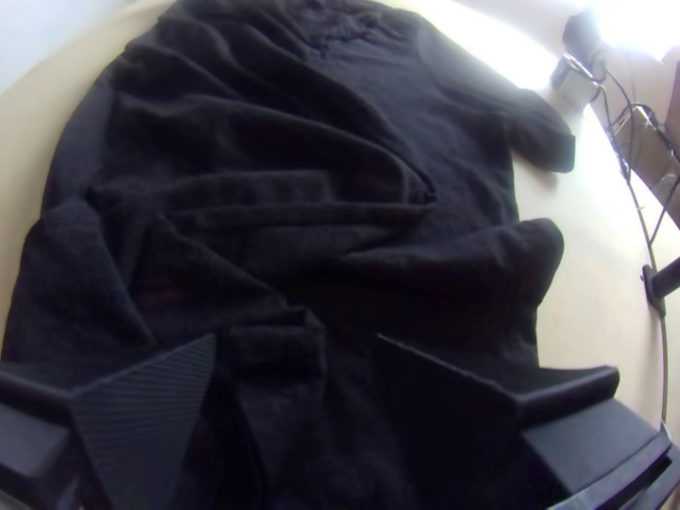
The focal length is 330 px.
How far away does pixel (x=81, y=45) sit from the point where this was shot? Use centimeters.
It's about 22.9 centimeters away.

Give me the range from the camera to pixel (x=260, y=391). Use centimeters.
Roughly 10.6 centimeters from the viewpoint.

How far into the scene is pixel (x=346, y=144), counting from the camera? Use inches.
Pixel (x=346, y=144) sits about 6.7 inches away.

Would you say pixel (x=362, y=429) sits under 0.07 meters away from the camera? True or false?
false

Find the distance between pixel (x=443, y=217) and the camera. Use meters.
It's 0.183 meters away.

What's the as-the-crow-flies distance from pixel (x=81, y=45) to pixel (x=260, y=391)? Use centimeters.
The distance is about 41.7 centimeters.

